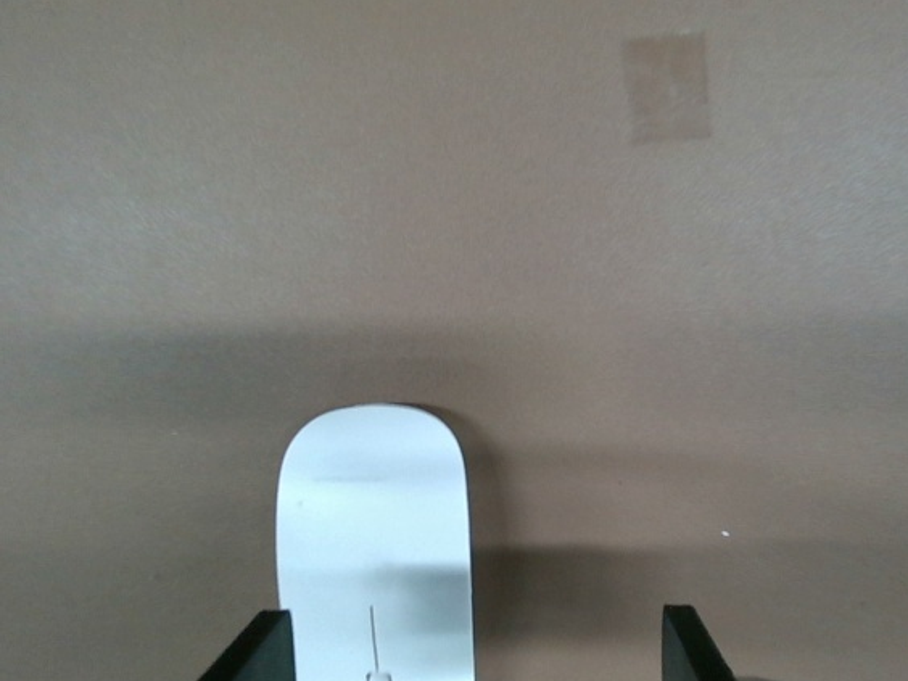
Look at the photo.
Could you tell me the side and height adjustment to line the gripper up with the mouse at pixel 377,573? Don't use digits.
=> left: thirty-two millimetres and up: five millimetres
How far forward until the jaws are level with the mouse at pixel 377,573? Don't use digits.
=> twenty millimetres
